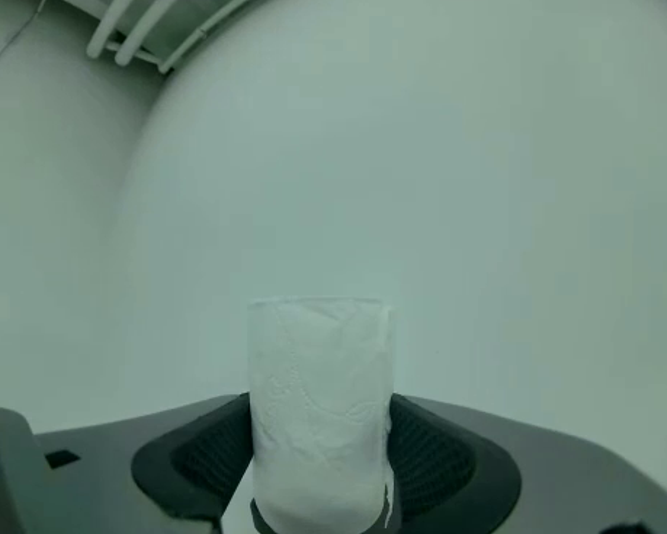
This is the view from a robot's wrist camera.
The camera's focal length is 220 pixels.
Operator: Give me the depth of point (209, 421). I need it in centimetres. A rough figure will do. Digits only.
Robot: 5
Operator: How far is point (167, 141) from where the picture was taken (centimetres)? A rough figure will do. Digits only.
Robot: 54
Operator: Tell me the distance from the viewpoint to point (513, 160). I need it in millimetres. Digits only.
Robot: 185
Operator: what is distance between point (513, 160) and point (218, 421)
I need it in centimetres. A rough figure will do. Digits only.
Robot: 31
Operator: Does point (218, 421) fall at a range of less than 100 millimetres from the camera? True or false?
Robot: True
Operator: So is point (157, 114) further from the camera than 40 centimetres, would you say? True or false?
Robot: True
